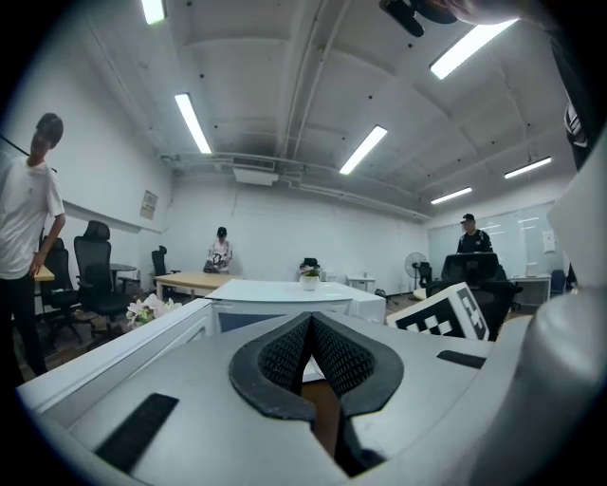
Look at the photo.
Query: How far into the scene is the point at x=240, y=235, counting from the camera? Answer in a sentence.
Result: The depth of the point at x=240, y=235 is 3.35 m.
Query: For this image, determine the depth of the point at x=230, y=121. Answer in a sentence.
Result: The distance from the camera to the point at x=230, y=121 comes out to 2.09 m.
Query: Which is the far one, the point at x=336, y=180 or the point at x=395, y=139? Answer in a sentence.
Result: Of the point at x=336, y=180 and the point at x=395, y=139, the one sitting further away is the point at x=336, y=180.
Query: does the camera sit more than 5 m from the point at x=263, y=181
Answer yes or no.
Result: no
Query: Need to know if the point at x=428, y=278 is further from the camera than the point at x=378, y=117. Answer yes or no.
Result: yes
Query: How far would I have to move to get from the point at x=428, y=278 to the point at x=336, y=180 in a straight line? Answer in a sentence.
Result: The 3D distance between the point at x=428, y=278 and the point at x=336, y=180 comes to 4.37 m.
